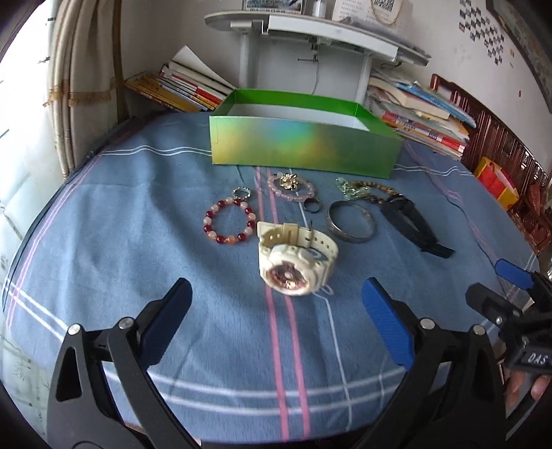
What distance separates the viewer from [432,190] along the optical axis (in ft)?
1.001

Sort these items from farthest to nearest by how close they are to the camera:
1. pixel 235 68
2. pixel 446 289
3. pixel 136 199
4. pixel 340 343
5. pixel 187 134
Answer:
pixel 235 68 → pixel 187 134 → pixel 136 199 → pixel 446 289 → pixel 340 343

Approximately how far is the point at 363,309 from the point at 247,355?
9.8cm

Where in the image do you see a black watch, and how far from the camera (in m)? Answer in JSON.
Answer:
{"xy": [411, 225], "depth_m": 0.232}

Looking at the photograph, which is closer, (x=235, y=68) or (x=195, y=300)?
(x=195, y=300)

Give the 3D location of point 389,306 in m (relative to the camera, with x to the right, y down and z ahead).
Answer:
(0.051, 0.039, 0.080)

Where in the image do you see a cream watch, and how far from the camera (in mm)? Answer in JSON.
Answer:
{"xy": [293, 259], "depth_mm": 139}

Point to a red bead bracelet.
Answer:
(228, 221)

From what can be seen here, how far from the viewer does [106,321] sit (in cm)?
11.8

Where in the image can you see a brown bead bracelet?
(371,190)

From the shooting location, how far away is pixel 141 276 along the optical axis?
0.504 feet

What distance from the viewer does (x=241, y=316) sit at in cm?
14.3

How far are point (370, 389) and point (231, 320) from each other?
0.118 meters

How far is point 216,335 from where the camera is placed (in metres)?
0.131

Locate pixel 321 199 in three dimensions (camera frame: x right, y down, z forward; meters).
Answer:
(0.055, -0.023, 0.250)

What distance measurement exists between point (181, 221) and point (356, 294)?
0.595ft

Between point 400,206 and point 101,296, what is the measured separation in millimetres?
342

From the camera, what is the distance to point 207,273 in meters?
0.166

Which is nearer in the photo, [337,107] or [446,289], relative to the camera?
[446,289]

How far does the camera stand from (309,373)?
116mm

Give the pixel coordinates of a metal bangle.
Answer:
(350,226)

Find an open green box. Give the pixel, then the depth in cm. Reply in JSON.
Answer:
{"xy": [304, 146], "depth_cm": 26.7}

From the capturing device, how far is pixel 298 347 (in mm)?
130
